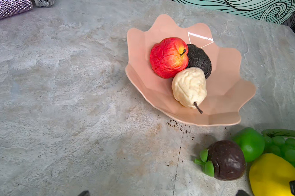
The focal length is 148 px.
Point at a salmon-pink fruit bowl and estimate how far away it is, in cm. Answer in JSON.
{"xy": [226, 90], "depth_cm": 31.3}
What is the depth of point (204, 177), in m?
0.247
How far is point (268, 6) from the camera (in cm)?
59.6
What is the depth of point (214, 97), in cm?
31.1
